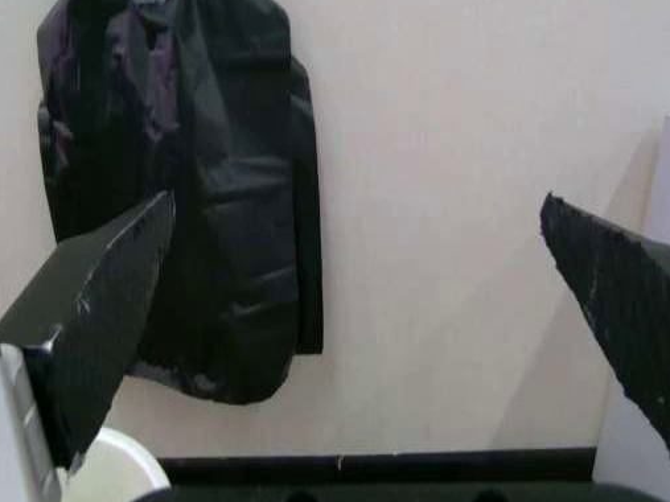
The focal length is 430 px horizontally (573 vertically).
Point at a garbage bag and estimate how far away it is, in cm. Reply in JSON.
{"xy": [176, 90], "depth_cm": 40.2}
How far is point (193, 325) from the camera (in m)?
0.456
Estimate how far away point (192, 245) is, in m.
0.433
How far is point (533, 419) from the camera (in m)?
0.578
